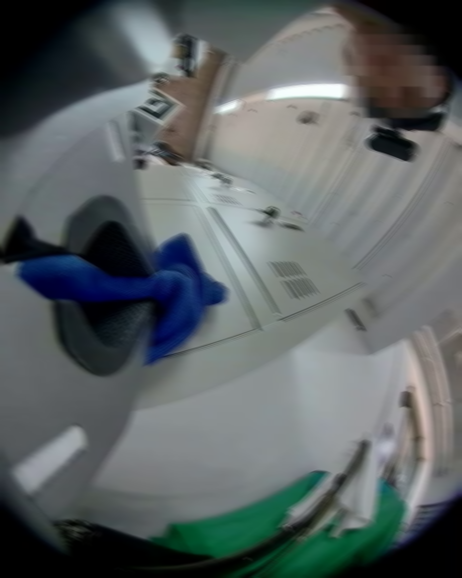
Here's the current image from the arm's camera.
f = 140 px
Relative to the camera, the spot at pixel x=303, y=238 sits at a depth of 32.7 cm.
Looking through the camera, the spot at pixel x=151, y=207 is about 20.4 cm away.
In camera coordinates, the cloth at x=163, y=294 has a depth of 9.5 cm.
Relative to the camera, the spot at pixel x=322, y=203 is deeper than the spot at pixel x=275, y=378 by 69.7 cm.
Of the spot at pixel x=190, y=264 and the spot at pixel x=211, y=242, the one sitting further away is the spot at pixel x=211, y=242.
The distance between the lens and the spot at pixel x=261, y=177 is 184.3 cm.
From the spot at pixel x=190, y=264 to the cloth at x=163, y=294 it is 3.6 cm.
